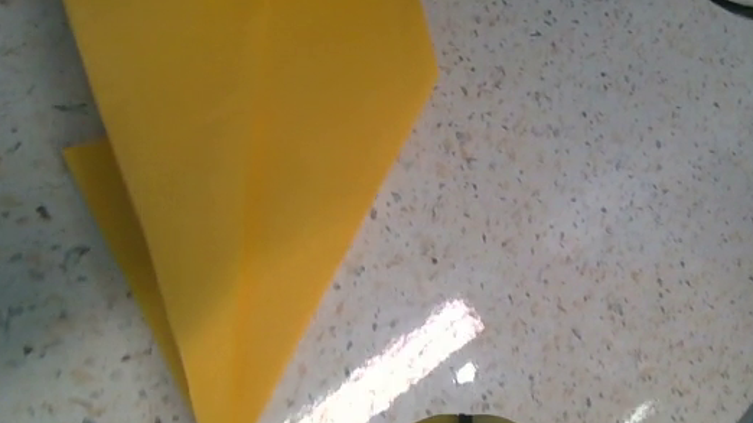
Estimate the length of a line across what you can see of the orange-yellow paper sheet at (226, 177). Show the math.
Actual span ≈ 8.6 cm
Edge pixels: (85, 194), (393, 159)
Apparent span = √((393 − 85)² + (194 − 159)²) = 310 px
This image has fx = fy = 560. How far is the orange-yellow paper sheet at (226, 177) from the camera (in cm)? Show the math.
Distance from the camera = focal length × actual span ÷ apparent span = 560 × 8.6 ÷ 310 = 15.5 cm
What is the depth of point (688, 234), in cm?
26.9
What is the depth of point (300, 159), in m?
0.167
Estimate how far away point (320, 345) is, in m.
0.171
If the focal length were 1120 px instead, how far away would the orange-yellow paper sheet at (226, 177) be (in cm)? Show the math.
Distance from the camera = focal length × actual span ÷ apparent span = 1120 × 8.6 ÷ 310 = 31.1 cm
